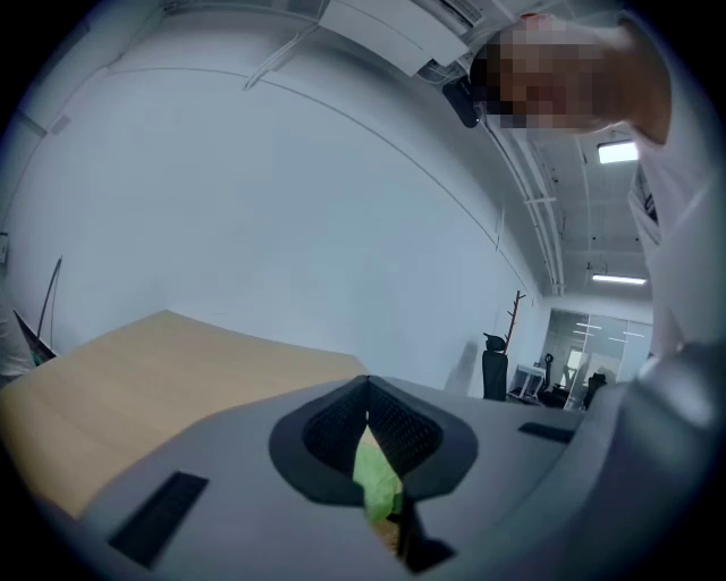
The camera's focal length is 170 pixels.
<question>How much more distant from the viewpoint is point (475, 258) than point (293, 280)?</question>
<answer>The additional distance from the camera to point (475, 258), beyond point (293, 280), is 609 mm.</answer>
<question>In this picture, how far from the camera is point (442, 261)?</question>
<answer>From where the picture was taken, point (442, 261) is about 1173 mm away.</answer>
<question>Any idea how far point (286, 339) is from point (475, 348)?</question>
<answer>The direct distance between point (286, 339) and point (475, 348) works out to 1754 mm.</answer>
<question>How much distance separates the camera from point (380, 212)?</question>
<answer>In camera coordinates, point (380, 212) has a depth of 918 mm.</answer>
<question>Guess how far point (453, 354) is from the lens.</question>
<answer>In this image, the depth of point (453, 354) is roughly 1355 mm.</answer>
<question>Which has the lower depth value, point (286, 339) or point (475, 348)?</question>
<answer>Between point (286, 339) and point (475, 348), the one closer to the camera is point (286, 339).</answer>
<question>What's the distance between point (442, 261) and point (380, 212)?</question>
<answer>Going straight from point (442, 261) to point (380, 212) covers 591 mm.</answer>
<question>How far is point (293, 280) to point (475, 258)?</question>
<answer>Measured point to point, point (293, 280) and point (475, 258) are 1489 mm apart.</answer>
